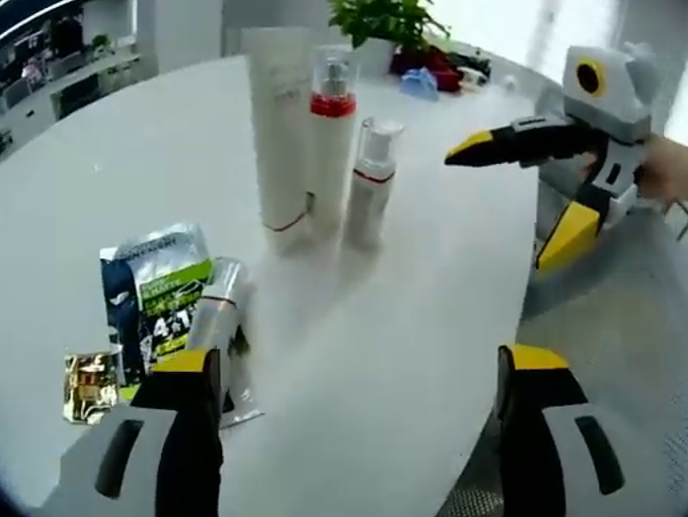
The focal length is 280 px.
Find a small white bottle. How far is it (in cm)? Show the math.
Position in the image: (374, 167)
Endpoints: (352, 180), (390, 187)
Size in pixels = sqrt((390 - 352)**2 + (187 - 180)**2) = 39 px
True size ~ 3.1 cm
Distance from the camera = focal length * true size / size in pixels = 280 * 3.1 / 39 = 22.3 cm
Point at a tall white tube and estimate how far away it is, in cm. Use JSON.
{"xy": [277, 51], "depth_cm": 13.6}
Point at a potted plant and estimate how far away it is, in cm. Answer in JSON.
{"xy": [383, 17], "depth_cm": 66.6}
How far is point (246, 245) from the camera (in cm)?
25.5
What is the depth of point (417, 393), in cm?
17.6
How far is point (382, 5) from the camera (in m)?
0.71
